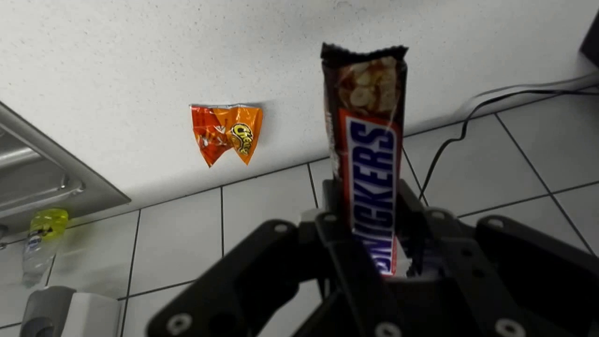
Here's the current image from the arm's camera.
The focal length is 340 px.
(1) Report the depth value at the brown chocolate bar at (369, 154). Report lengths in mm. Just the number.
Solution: 134
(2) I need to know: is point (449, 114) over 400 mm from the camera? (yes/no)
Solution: Yes
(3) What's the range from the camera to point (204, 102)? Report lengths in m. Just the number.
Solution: 0.573
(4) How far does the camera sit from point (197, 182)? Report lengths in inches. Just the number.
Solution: 29.5
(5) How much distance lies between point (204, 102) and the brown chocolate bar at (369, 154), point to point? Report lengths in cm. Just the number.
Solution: 48.9
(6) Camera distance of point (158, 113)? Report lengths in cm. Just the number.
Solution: 57.8
